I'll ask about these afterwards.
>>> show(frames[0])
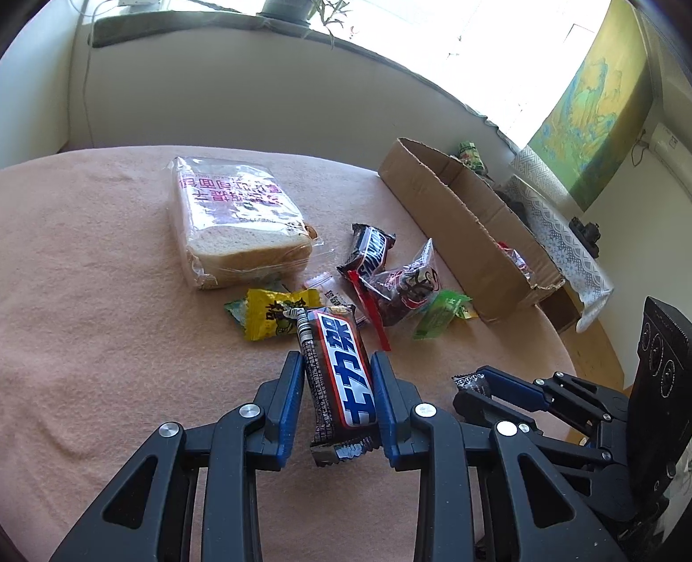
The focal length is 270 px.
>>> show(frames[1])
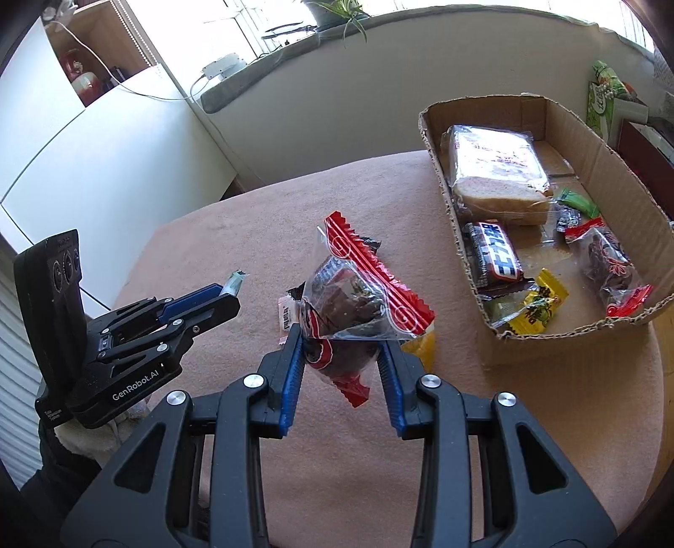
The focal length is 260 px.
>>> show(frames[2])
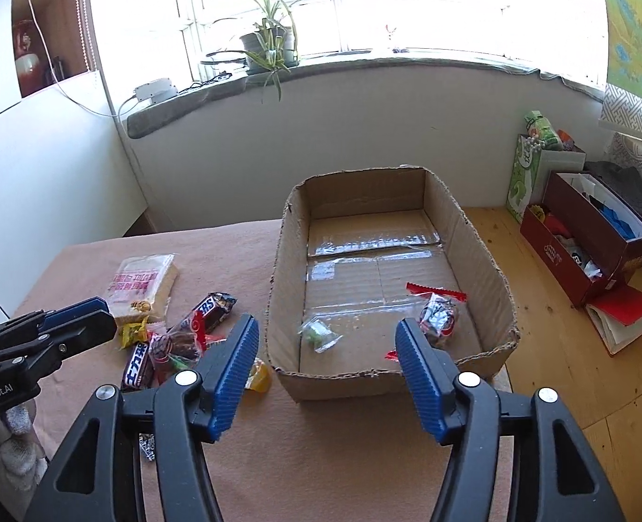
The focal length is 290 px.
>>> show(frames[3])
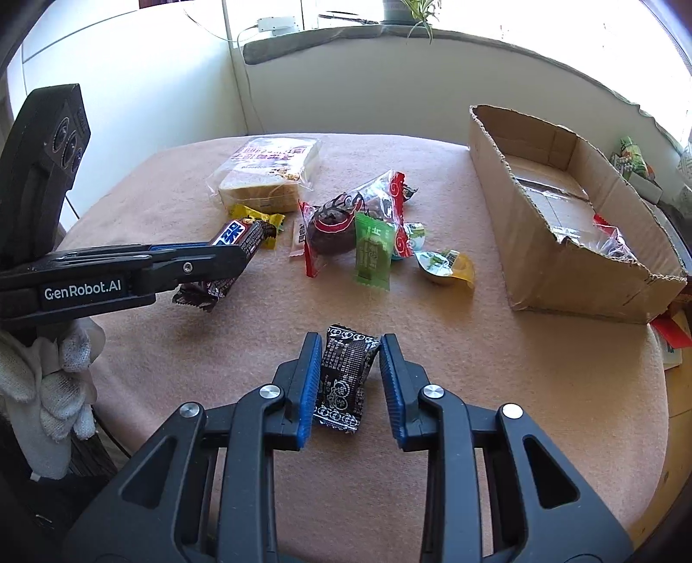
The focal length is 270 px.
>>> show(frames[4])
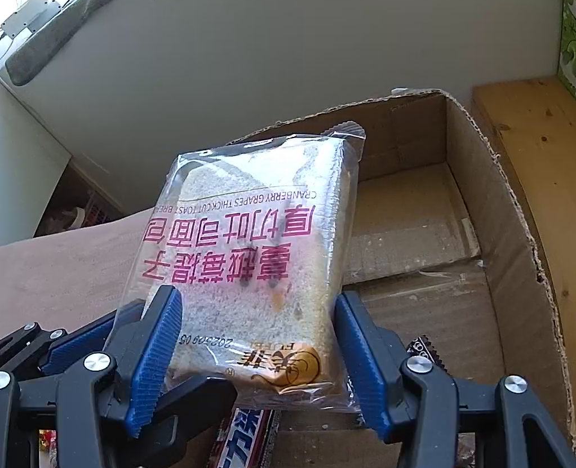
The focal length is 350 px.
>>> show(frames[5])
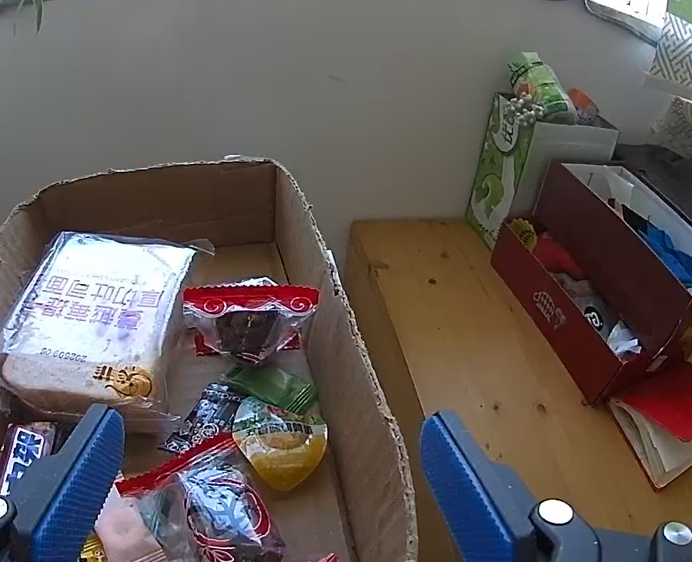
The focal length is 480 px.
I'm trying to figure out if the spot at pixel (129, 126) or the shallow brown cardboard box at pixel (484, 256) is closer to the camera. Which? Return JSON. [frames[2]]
{"answer": "shallow brown cardboard box at pixel (484, 256)"}

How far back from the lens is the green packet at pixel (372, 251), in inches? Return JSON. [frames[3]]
{"answer_in": 5.8}

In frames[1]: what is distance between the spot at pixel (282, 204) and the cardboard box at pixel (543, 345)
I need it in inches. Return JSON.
{"answer_in": 12.6}

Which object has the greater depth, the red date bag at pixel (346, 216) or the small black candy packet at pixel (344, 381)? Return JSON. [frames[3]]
{"answer": "red date bag"}

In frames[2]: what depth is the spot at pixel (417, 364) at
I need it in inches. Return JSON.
{"answer_in": 3.4}

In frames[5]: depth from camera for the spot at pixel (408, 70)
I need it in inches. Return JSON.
{"answer_in": 25.8}

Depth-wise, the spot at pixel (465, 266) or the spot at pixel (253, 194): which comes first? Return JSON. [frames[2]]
{"answer": "spot at pixel (465, 266)"}

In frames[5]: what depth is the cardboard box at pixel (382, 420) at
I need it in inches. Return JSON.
{"answer_in": 6.2}

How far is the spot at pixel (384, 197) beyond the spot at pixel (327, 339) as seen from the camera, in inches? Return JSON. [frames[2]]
{"answer_in": 4.9}

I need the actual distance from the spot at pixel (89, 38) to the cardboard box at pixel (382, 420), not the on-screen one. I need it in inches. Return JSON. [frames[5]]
{"answer_in": 24.3}

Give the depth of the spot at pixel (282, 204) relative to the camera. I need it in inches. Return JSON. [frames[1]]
{"answer_in": 13.1}

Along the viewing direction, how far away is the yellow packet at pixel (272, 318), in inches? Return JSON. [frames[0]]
{"answer_in": 5.6}

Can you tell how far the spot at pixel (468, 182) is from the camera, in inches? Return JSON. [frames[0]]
{"answer_in": 15.9}

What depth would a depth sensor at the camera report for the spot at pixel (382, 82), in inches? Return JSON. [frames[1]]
{"answer_in": 20.4}

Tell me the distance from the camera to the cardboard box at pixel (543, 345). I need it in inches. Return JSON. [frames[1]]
{"answer_in": 3.4}

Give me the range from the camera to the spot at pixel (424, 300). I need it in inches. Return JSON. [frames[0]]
{"answer_in": 6.6}

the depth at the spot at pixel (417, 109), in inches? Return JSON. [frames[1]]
{"answer_in": 22.1}

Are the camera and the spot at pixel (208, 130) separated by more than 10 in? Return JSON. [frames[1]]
{"answer": true}

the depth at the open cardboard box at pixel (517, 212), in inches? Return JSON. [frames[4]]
{"answer_in": 5.0}

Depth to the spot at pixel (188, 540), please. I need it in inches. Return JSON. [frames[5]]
{"answer_in": 5.7}

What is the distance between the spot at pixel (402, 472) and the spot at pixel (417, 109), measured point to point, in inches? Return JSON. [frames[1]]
{"answer_in": 28.0}

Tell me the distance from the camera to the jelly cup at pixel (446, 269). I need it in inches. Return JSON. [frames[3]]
{"answer_in": 5.8}

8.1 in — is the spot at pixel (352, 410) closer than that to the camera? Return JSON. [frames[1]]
{"answer": true}

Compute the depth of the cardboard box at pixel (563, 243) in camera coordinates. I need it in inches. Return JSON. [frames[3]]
{"answer_in": 3.6}

